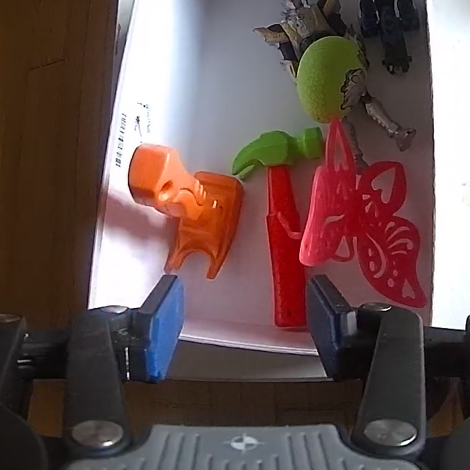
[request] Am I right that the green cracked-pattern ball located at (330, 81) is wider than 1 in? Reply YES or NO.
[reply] YES
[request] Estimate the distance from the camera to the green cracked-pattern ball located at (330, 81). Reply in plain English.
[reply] About 13.0 in from the camera.
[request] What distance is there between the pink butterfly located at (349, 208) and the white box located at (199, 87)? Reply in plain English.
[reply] About 7.0 in, straight-line.
